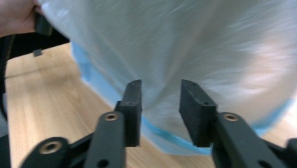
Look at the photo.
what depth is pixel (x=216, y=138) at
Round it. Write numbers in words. Seven centimetres
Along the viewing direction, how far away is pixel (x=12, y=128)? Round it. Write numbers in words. Twenty-two centimetres
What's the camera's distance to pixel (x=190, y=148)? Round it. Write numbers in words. Seventeen centimetres
